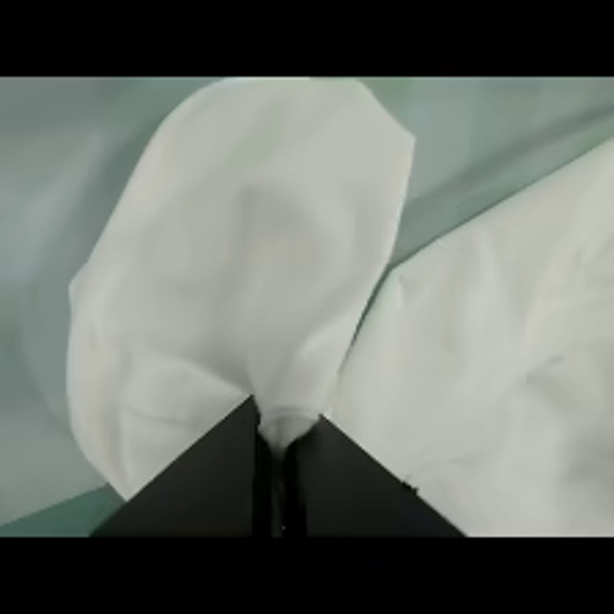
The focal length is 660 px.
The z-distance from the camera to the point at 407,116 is 0.248 meters.
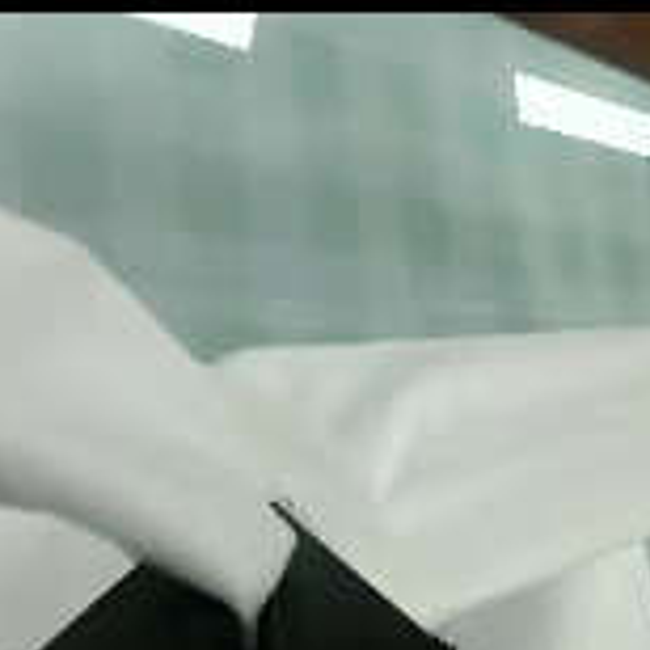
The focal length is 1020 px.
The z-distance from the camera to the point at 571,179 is 0.694 meters.
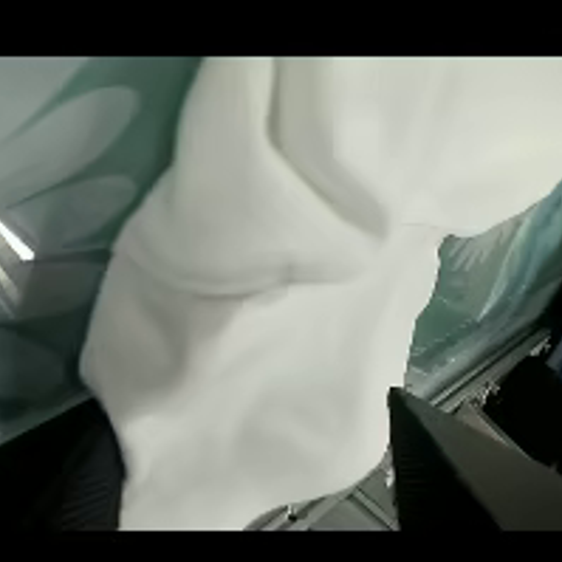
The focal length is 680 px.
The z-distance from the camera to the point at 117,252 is 0.146 meters.
